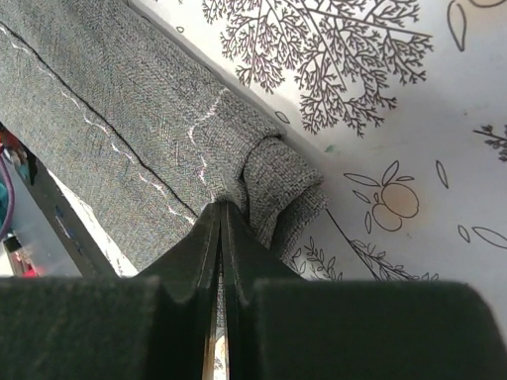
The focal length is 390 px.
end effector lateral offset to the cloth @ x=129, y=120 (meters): 0.041 to the left
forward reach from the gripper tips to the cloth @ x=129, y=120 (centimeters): 4.3
